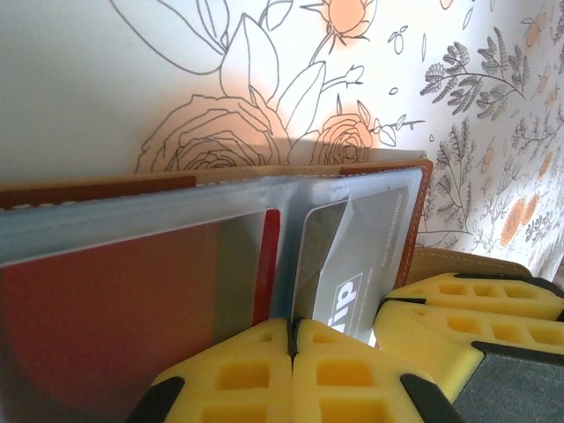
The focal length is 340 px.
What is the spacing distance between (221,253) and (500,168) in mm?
194

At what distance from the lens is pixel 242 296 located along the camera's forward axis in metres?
0.08

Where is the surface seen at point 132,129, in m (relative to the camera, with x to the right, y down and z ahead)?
(-0.028, -0.015, 0.062)

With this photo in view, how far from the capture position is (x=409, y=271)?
14.8 cm

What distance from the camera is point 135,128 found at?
6.2 centimetres

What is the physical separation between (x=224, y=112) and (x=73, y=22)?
0.03 metres

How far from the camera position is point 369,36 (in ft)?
0.31

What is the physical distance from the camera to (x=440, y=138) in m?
0.14

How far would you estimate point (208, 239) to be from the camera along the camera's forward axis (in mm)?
69

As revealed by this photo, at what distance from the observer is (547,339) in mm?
108

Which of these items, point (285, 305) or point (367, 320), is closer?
point (285, 305)

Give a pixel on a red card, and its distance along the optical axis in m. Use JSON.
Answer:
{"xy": [133, 300], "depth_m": 0.063}

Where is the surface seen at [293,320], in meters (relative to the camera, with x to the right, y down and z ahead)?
(0.002, 0.029, 0.091)

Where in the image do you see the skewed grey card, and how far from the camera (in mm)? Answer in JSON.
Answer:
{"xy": [352, 256], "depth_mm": 100}

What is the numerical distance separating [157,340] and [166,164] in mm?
35

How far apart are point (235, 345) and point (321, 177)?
0.142 feet

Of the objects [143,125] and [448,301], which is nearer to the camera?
[143,125]

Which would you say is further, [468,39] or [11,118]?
[468,39]

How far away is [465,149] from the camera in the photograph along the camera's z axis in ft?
0.52
